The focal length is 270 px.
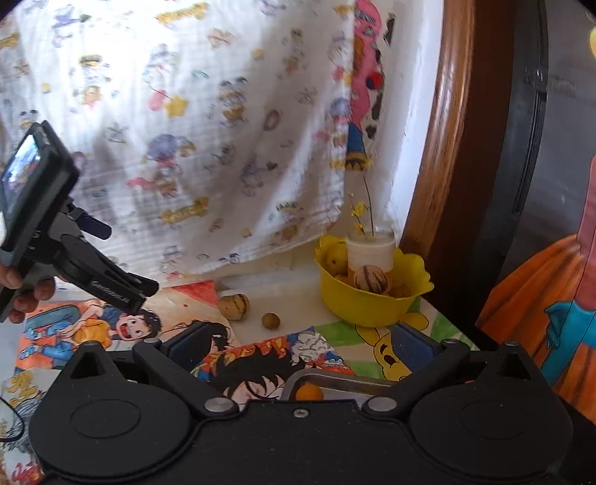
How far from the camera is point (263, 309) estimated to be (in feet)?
1.580

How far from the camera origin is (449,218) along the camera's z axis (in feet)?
1.690

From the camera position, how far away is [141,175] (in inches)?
12.33

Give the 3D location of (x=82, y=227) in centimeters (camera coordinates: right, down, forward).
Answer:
(-24.3, -3.3, 24.0)

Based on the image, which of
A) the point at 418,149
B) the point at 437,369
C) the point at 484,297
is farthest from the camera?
the point at 484,297

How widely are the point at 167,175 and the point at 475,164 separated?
57.5 centimetres

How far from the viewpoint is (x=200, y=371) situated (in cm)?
33.8

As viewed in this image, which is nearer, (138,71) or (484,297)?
(138,71)

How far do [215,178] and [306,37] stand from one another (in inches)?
10.50

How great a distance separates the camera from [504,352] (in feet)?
0.230

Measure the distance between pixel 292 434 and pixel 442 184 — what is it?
1.765 ft

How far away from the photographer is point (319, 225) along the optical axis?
519 mm

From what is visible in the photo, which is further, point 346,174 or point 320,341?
point 346,174

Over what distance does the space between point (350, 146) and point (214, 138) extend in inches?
10.43

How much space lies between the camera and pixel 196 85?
0.952ft

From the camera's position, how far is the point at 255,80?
12.49 inches

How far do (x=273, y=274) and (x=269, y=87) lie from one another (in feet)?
1.137

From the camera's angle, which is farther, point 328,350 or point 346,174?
point 346,174

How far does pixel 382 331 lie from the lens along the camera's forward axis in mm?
470

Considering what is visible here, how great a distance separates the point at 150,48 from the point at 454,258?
72.8 cm

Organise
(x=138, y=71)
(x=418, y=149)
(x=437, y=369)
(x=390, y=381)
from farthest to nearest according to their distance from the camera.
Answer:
(x=418, y=149) > (x=390, y=381) > (x=138, y=71) > (x=437, y=369)

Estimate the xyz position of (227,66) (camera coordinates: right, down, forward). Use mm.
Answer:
(-95, -249, 292)

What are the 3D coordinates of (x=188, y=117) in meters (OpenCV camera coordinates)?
(-0.145, -0.179, 0.305)
